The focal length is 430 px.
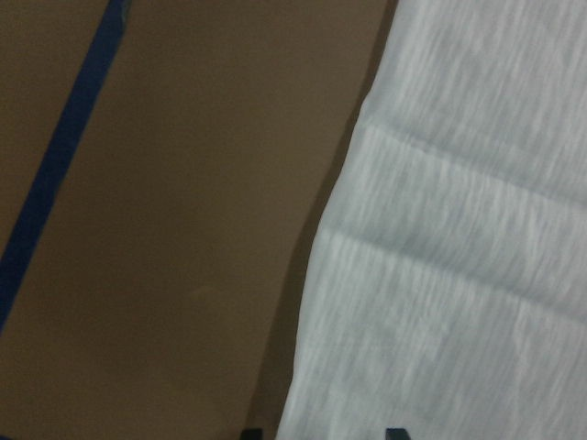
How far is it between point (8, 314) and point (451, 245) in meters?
0.165

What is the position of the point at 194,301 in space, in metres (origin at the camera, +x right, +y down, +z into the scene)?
(-0.036, 0.029, 0.157)

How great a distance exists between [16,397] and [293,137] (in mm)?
138

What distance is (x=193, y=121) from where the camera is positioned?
160 millimetres

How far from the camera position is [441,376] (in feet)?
0.533

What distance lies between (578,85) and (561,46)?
1.7cm

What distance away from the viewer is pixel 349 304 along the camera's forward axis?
6.36 inches

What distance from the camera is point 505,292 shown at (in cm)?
16.6

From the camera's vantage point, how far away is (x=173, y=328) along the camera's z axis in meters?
0.156

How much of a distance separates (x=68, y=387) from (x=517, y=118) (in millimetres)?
198

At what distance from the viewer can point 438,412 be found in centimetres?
16.2

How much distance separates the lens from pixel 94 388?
15.3 centimetres

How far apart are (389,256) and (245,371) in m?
0.069

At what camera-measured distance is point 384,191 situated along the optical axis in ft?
0.540

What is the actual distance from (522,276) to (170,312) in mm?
135

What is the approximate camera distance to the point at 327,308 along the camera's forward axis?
0.527ft

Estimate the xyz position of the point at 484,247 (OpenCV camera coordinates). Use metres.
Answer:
(0.074, 0.010, 0.166)

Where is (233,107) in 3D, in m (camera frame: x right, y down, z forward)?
(-0.023, -0.044, 0.162)
